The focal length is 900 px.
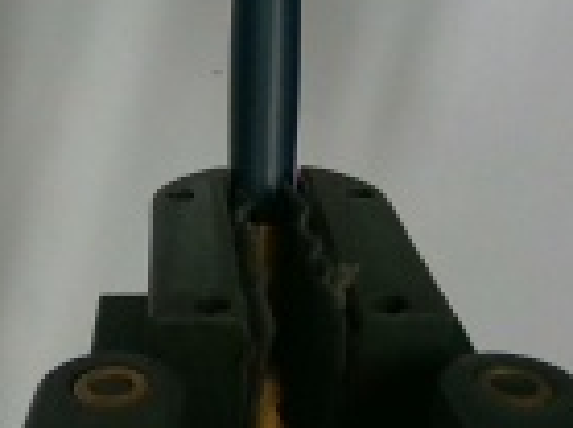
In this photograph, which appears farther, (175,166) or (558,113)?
(558,113)

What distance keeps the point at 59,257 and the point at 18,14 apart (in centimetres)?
5.9

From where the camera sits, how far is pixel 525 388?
76 mm

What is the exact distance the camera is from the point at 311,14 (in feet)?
0.726

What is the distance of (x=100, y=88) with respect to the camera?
0.212m

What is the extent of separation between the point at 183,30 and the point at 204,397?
0.150 metres

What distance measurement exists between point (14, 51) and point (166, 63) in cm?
3.6

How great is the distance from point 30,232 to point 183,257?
5.27 inches

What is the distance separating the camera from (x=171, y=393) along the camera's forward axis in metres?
0.071

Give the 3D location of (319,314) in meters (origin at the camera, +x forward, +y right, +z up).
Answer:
(0.086, 0.003, -0.010)

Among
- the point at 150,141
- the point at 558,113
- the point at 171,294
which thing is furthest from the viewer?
the point at 558,113

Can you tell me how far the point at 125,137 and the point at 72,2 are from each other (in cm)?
3.5

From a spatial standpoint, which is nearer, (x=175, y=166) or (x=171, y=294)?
(x=171, y=294)

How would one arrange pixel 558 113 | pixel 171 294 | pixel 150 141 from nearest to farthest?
1. pixel 171 294
2. pixel 150 141
3. pixel 558 113

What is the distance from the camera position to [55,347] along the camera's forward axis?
0.214 metres

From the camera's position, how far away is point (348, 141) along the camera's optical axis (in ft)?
0.742

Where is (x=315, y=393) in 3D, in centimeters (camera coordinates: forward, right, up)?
(8.6, 0.2, -1.7)

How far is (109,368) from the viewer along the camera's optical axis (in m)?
0.073

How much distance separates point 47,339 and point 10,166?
43 millimetres

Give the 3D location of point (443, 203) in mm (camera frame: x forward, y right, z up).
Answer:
(233, 39, 3)

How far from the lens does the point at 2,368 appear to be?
21.2 cm

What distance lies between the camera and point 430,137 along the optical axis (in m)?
0.231

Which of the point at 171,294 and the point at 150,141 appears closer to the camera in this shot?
the point at 171,294
